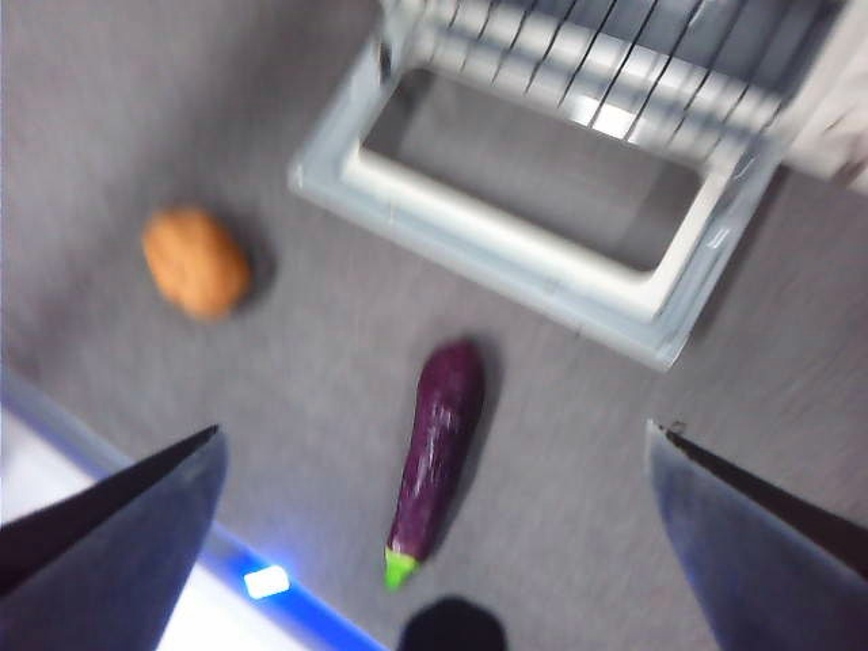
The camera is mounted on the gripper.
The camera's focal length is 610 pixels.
The gripper, to aim squarely at the eggplant located at (x=434, y=460), must move in the image down.
The approach depth from the fingertips to the eggplant located at (x=434, y=460) is about 0.22 meters.
